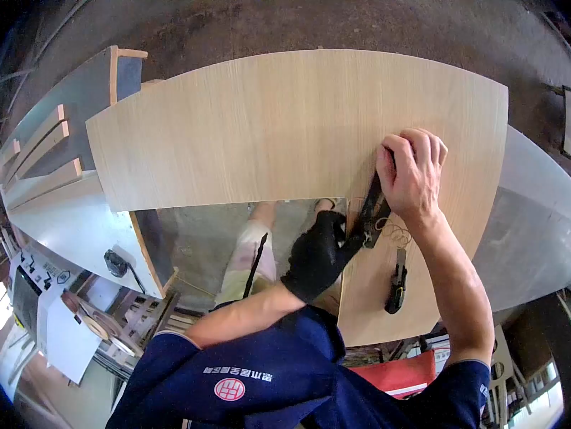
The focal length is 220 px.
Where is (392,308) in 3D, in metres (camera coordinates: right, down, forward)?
(0.242, 0.215, 0.428)

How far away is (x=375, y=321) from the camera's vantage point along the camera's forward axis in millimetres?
480

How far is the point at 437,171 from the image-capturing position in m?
0.24

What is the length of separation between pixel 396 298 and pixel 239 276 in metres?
0.40

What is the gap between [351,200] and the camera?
0.32 meters

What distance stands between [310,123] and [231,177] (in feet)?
0.46

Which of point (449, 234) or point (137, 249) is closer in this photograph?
point (449, 234)

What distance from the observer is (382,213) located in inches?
12.78

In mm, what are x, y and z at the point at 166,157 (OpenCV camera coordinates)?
(-194, -92, 311)

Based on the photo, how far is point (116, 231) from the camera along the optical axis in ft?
1.39

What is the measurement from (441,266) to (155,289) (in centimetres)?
66.6

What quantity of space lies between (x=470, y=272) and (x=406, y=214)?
5.44 inches

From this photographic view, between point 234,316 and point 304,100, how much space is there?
0.33 meters

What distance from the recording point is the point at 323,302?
558 millimetres

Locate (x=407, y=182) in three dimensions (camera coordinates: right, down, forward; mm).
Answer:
(154, -41, 245)

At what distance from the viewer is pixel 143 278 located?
49.9cm

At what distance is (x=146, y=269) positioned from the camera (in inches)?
18.78

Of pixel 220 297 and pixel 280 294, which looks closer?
pixel 280 294

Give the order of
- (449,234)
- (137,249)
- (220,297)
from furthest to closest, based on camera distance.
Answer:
(220,297), (137,249), (449,234)

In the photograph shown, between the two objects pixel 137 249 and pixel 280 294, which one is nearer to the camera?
pixel 280 294

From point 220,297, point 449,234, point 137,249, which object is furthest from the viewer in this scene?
point 220,297

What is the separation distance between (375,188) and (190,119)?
11.48 inches

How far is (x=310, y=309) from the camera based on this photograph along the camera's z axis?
0.53 m
